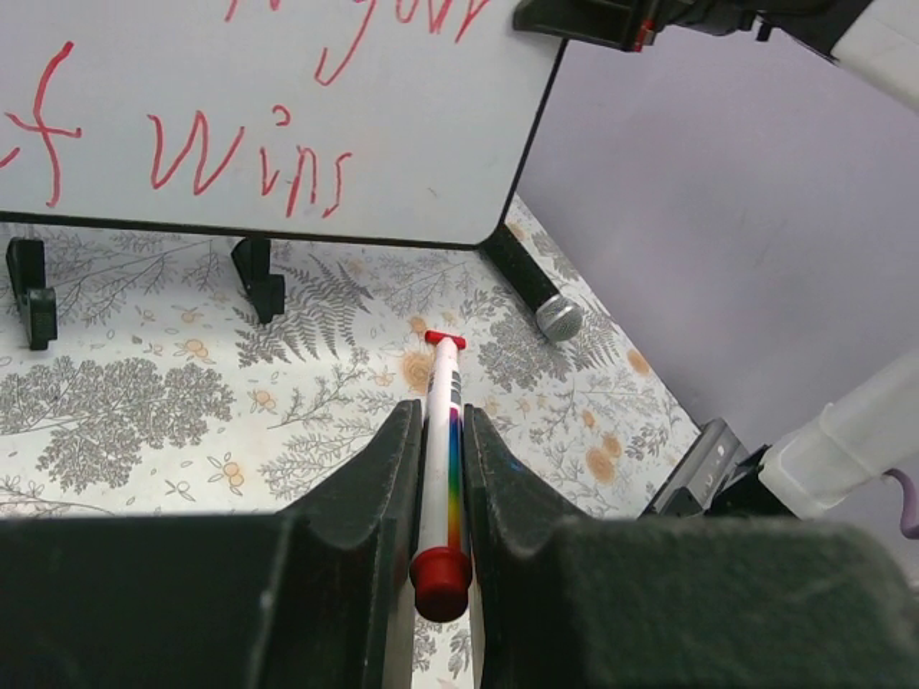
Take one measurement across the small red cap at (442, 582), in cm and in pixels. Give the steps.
Real span ≈ 1.1 cm
Endpoints: (437, 549), (449, 621)
Apparent span = sqrt((449 - 437)^2 + (621 - 549)^2) = 73 px
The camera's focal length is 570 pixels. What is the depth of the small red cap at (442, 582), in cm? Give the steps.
Depth = focal length * real span / apparent span = 570 * 1.1 / 73 = 8.6 cm
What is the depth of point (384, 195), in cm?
38.4
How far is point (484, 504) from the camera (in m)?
0.083
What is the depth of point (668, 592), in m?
0.031
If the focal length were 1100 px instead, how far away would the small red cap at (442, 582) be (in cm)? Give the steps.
Depth = focal length * real span / apparent span = 1100 * 1.1 / 73 = 16.6 cm
